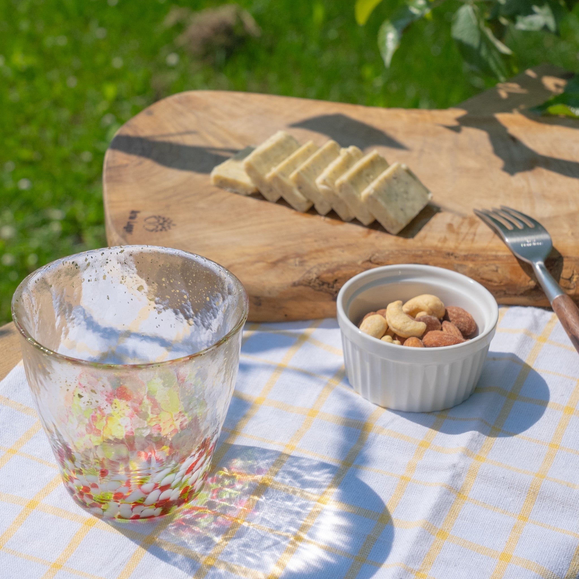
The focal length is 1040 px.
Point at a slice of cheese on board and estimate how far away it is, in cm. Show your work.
Location: (334, 175)
Edges: (333, 209), (344, 149)
Span in the image = √((344 - 333)² + (209 - 149)²) = 61 px
Actual span ≈ 3.5 cm
Depth = focal length × actual span / span in the image = 1040 × 3.5 / 61 = 59.7 cm
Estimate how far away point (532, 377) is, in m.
0.497
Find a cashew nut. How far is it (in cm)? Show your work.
Location: (403, 321)
Edges: (386, 308), (420, 336)
Span in the image = √((420 - 386)² + (336 - 308)²) = 44 px
Actual span ≈ 2.0 cm
Depth = focal length × actual span / span in the image = 1040 × 2.0 / 44 = 47.3 cm
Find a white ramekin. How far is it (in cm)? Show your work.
Location: (406, 363)
Edges: (337, 295), (479, 376)
Span in the image = √((479 - 337)² + (376 - 295)²) = 163 px
Actual span ≈ 7.5 cm
Depth = focal length × actual span / span in the image = 1040 × 7.5 / 163 = 47.9 cm
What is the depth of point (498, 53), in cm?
71.3
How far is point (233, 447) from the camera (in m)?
0.461
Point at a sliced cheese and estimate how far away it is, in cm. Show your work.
Location: (313, 173)
Edges: (309, 200), (328, 140)
Span in the image = √((328 - 309)² + (200 - 140)²) = 63 px
Actual span ≈ 3.6 cm
Depth = focal length × actual span / span in the image = 1040 × 3.6 / 63 = 59.4 cm
